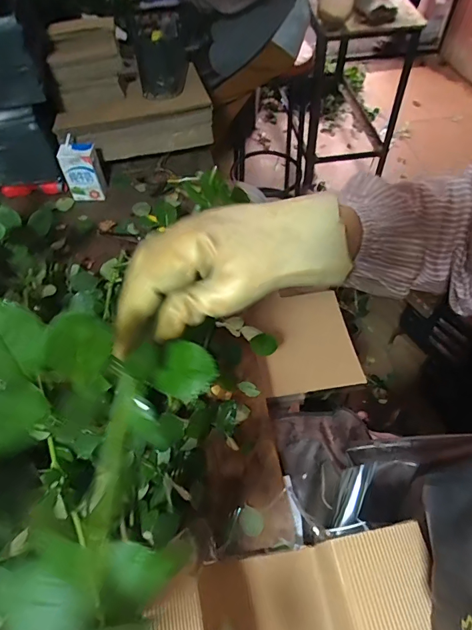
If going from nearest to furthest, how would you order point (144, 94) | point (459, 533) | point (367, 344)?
point (459, 533), point (144, 94), point (367, 344)

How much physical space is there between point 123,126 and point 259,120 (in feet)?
5.59

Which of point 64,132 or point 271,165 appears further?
point 271,165

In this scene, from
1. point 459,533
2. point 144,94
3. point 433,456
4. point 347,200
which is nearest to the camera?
point 459,533

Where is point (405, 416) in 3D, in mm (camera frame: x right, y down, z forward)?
(542, 324, 1325)

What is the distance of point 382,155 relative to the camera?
6.971 ft

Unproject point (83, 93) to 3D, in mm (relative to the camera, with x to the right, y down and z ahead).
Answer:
(-310, -450, 843)

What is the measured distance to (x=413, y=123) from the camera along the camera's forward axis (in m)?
2.44

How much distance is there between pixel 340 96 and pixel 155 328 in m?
2.61

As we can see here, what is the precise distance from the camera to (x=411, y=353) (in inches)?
56.82

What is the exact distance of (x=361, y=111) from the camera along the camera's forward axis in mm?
2372

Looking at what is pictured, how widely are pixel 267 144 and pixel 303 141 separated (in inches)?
12.76

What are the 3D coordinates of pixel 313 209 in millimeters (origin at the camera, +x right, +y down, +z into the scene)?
(57, -78, 306)

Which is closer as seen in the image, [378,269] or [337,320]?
[378,269]

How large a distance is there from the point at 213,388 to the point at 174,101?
0.58 m

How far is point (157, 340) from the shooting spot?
297 mm

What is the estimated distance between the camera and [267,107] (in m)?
2.39

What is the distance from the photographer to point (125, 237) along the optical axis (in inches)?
31.68

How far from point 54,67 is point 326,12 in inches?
46.49

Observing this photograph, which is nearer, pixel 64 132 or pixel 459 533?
pixel 459 533

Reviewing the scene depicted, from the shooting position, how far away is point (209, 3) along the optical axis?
108.2cm

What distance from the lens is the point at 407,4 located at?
1.59 meters

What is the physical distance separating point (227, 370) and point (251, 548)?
0.25 meters
